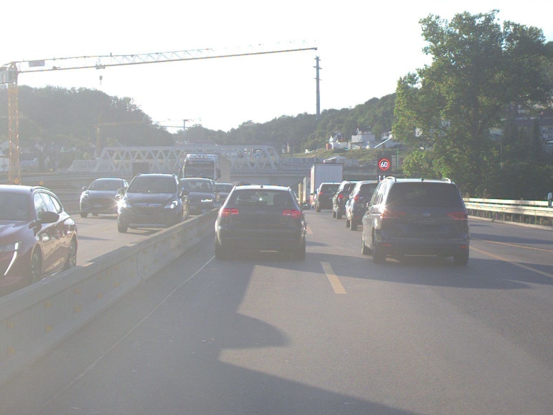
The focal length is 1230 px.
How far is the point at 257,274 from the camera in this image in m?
19.5

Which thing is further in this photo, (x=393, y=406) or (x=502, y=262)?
(x=502, y=262)

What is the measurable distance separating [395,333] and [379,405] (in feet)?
12.9

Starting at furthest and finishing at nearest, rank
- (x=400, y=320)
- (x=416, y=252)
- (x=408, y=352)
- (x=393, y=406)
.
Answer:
(x=416, y=252), (x=400, y=320), (x=408, y=352), (x=393, y=406)

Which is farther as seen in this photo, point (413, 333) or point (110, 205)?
point (110, 205)

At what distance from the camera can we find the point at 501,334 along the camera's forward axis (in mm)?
12248

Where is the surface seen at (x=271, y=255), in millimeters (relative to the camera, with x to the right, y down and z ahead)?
(-92, 940, 24231)

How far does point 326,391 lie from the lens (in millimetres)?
8874

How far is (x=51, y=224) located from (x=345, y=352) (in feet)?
20.9

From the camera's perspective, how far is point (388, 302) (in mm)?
15315

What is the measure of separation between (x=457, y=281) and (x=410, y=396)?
10.3 metres

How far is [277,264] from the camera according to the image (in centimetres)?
2201

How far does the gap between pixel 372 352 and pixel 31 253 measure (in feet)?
19.7

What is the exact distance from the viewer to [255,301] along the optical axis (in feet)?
51.0

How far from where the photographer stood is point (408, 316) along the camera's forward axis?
13852 mm

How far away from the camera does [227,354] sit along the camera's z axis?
35.1 feet

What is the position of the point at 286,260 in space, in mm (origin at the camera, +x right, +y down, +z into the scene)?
(197, 974, 22920)

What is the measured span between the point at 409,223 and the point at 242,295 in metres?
6.45

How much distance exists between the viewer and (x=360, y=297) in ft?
52.4

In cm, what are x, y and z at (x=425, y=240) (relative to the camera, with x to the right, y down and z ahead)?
(266, 57, 2182)

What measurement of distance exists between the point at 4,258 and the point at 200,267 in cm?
603

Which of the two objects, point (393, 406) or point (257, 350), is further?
point (257, 350)

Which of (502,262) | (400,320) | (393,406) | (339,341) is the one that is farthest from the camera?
(502,262)
